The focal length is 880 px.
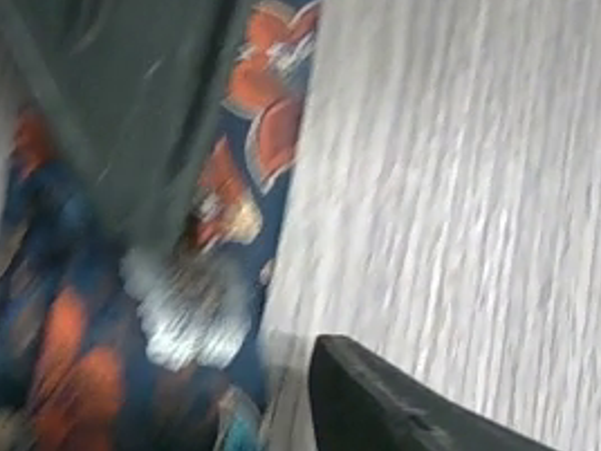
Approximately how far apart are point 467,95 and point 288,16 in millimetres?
42

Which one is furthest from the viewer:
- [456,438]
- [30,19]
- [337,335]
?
[337,335]

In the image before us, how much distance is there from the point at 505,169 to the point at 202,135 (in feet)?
0.24

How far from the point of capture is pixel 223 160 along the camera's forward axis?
0.484 ft

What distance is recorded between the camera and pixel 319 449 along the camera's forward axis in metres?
0.15

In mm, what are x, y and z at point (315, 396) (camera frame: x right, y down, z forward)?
(2, 29, 152)

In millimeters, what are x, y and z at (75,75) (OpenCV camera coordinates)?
(-33, -22, 126)

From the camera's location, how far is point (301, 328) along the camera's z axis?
6.45 inches

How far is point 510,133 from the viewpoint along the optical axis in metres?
0.18

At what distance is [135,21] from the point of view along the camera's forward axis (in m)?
0.13

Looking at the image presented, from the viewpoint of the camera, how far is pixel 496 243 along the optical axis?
178 millimetres

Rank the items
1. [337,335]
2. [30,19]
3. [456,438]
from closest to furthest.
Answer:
[456,438]
[30,19]
[337,335]

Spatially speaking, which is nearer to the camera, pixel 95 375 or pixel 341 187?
pixel 95 375

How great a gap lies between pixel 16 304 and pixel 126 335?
0.02 meters

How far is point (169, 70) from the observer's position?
0.13 m

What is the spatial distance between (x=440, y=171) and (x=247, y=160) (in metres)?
0.04

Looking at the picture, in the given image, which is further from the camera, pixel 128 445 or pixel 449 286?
pixel 449 286

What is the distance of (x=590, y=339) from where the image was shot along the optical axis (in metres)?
0.18

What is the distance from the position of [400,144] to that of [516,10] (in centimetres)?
3.9

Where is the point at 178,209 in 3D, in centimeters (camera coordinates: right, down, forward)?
(-1.9, -0.2, 13.3)

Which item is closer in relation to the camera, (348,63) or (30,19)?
(30,19)

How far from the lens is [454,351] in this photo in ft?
0.56

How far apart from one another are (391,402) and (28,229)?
6.5 centimetres
